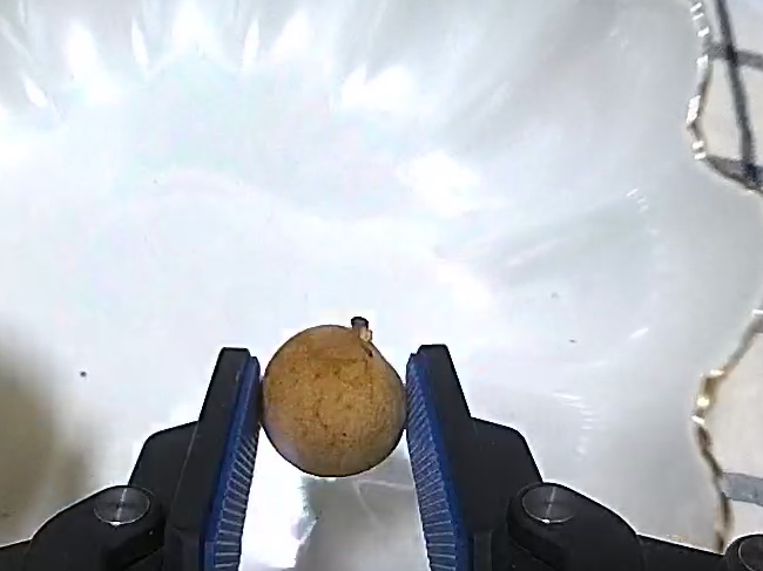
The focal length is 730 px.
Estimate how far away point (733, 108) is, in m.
0.229
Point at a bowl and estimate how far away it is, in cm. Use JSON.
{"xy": [204, 94], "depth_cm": 24.1}
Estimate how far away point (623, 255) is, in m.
0.162
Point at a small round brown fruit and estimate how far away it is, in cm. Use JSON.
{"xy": [329, 389], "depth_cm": 11.5}
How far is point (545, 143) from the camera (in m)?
0.193
